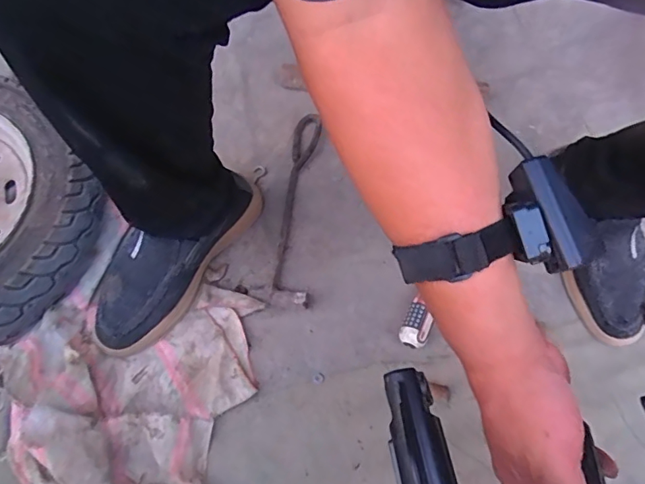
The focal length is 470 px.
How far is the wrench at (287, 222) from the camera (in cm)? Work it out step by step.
Edge pixels: (302, 118), (288, 305)
Actual size across the line of sight ≈ 26.1 cm
Size in the image = √((302 - 288)² + (305 - 118)²) = 188 px
Distance = focal length · actual size / size in the image = 470 · 26.1 / 188 = 65.2 cm
